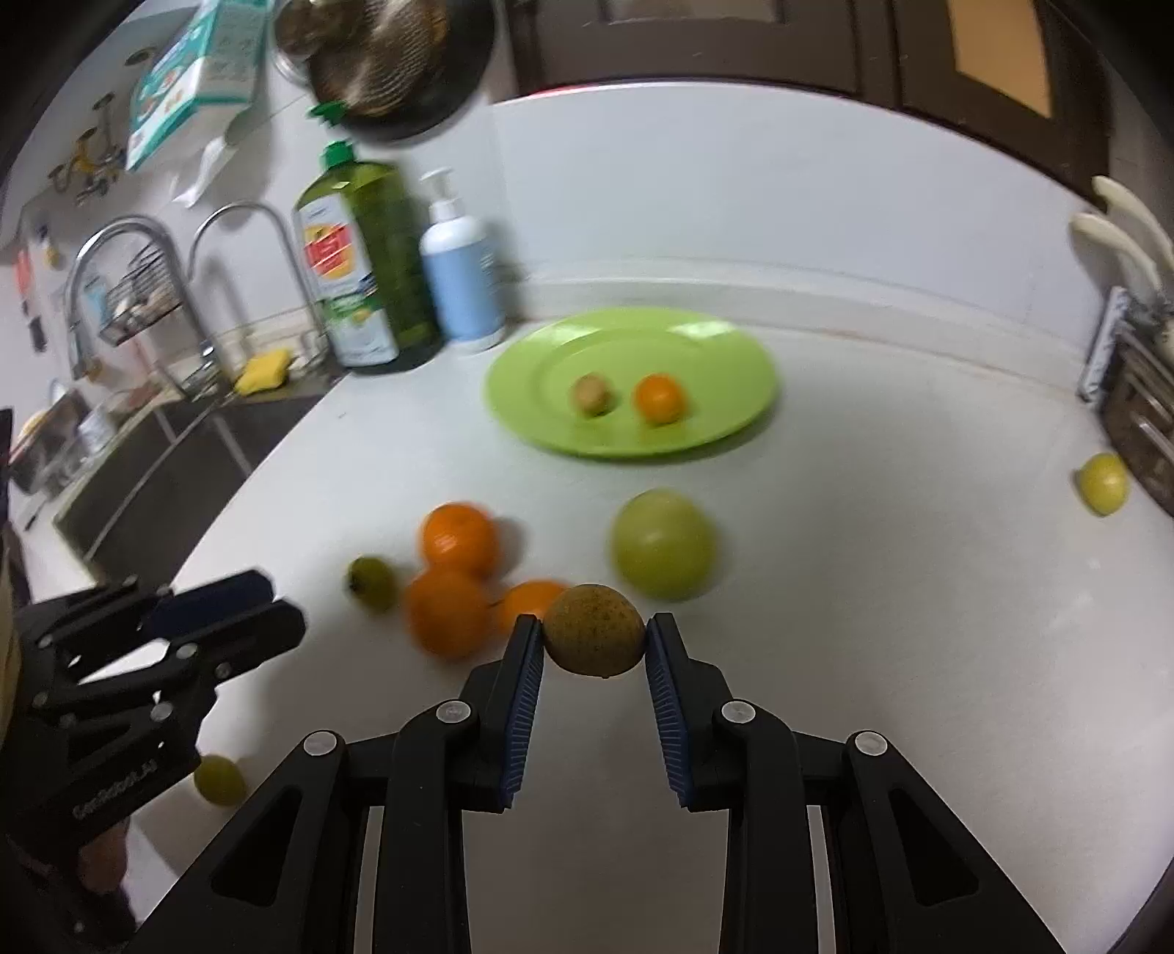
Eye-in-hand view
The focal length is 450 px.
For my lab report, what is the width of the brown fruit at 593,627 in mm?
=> 26 millimeters
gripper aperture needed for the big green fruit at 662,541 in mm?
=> 49 millimeters
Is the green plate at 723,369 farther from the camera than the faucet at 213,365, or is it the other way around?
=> the faucet
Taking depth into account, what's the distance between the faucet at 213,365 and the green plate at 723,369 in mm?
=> 708 millimeters
